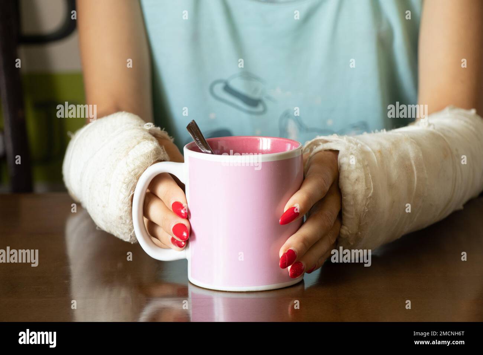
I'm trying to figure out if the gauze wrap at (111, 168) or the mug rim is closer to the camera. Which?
the mug rim
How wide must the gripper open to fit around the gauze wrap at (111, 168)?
3.6 inches
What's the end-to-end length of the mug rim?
3.1 inches
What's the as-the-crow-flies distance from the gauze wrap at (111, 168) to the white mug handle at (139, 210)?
2.2 inches
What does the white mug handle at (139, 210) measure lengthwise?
2.6 inches
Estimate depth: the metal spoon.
21.6 inches
